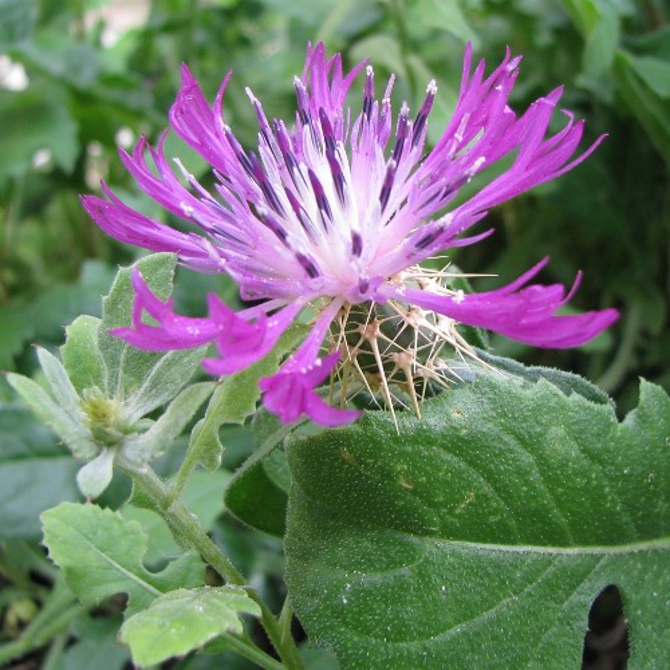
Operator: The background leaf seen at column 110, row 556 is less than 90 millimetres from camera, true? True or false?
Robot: false
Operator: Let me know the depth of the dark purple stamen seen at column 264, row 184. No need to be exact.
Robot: 164 millimetres
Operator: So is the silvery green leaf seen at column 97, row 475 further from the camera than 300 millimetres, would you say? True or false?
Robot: false
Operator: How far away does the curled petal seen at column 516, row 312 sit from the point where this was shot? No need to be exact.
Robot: 142 millimetres
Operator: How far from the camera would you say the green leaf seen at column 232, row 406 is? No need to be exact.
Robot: 152 millimetres
